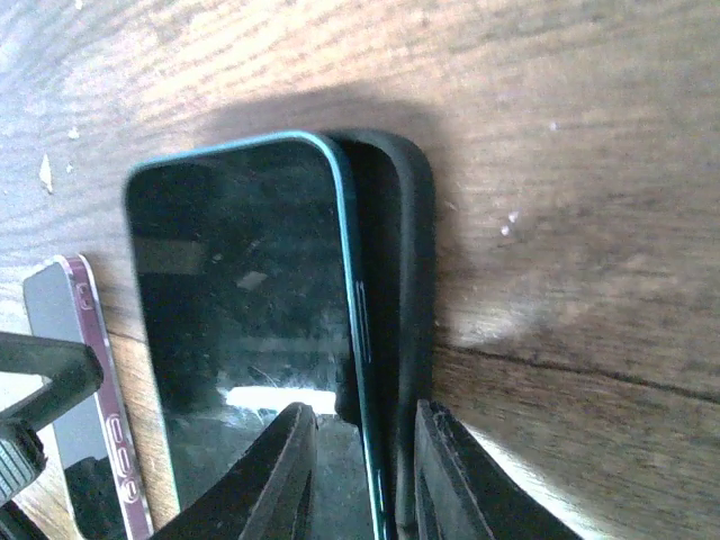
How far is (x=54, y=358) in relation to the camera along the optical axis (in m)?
0.139

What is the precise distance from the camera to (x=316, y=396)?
10.7 centimetres

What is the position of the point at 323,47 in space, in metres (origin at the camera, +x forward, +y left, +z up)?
(0.109, 0.009, 0.055)

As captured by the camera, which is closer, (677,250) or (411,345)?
(677,250)

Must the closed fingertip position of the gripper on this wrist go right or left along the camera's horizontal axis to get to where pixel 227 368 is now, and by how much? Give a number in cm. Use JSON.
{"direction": "left", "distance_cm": 3.8}

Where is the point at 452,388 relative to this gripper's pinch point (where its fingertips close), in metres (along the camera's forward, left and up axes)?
(0.006, -0.020, 0.007)

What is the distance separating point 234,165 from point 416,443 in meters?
0.077

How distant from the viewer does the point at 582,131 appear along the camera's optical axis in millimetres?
78

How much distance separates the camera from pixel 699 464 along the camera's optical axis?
75 mm

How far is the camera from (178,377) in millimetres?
135

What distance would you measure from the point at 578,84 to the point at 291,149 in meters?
0.058

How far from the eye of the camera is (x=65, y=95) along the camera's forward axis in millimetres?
198

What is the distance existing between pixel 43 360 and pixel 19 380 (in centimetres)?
21.9

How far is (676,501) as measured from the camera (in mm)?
78

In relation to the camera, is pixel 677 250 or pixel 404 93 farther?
pixel 404 93

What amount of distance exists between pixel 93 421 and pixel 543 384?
20.6cm

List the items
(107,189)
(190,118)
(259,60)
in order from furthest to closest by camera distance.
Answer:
(107,189)
(190,118)
(259,60)

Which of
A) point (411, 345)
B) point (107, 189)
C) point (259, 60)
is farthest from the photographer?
point (107, 189)

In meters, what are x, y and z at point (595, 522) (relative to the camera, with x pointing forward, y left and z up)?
(0.087, -0.047, -0.050)

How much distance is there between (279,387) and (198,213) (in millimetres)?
51

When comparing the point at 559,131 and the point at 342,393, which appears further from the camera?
the point at 342,393

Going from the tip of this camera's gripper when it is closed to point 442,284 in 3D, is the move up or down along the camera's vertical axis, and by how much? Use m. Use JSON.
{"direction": "up", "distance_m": 0.031}

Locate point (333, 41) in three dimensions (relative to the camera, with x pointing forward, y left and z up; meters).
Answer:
(0.107, 0.006, 0.056)

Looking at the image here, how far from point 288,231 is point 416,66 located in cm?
4.6

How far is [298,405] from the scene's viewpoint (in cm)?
8.9

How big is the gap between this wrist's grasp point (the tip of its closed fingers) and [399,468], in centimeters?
1.4

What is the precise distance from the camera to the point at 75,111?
194mm
